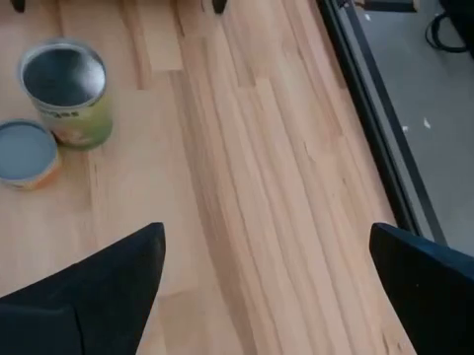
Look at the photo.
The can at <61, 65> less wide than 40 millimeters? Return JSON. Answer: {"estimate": false}
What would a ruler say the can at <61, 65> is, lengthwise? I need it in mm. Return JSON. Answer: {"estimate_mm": 112}
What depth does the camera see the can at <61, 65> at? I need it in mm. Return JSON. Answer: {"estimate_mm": 269}
